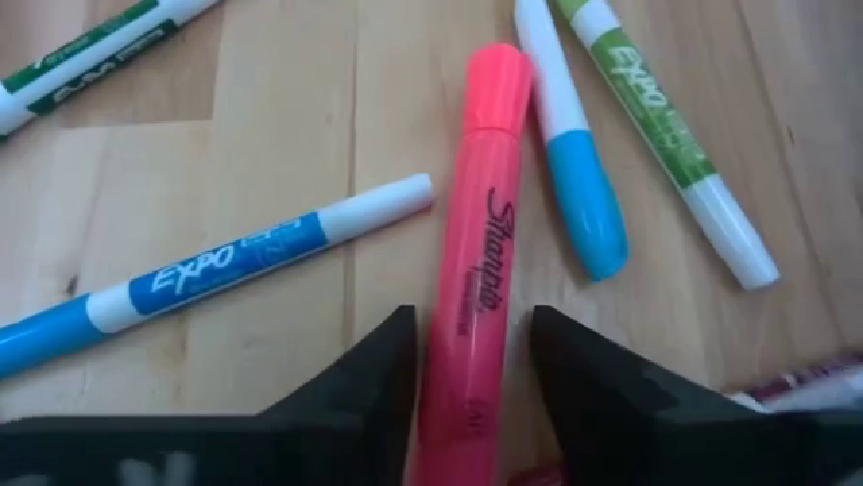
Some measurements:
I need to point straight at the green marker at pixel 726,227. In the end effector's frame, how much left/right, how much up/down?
63 mm right, 22 mm up
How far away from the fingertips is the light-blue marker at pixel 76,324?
97 mm
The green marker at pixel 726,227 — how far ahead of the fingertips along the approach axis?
8 mm
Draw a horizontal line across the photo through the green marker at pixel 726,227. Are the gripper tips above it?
no
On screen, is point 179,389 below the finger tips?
yes
